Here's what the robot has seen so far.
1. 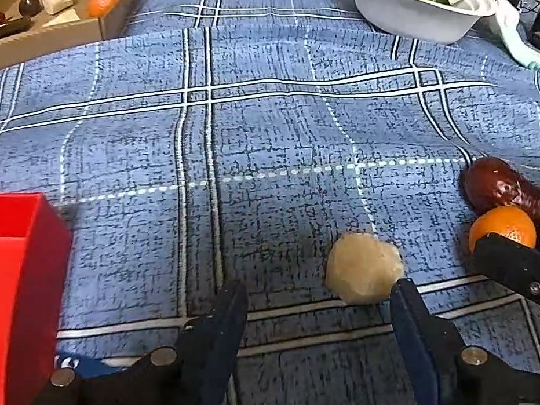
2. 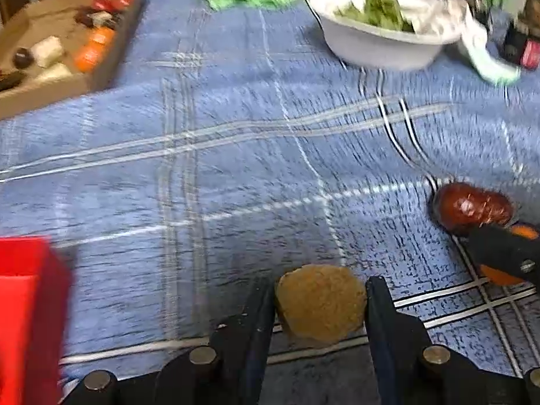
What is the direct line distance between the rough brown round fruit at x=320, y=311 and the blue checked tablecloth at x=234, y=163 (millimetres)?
I'd say 134 millimeters.

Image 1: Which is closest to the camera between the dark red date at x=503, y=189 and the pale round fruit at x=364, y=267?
The pale round fruit is the nearer one.

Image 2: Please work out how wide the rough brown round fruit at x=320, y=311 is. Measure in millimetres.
Best guess: 28 millimeters.

